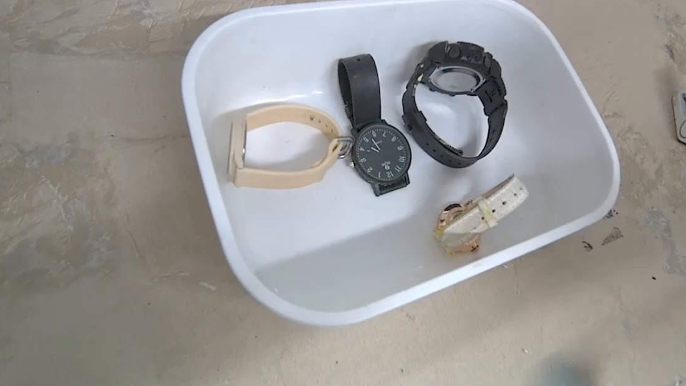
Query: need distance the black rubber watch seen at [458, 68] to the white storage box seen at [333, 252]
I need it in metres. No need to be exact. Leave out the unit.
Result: 0.14
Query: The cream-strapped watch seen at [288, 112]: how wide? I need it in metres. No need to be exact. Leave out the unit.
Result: 0.07
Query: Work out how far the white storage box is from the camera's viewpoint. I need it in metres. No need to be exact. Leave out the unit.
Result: 0.25
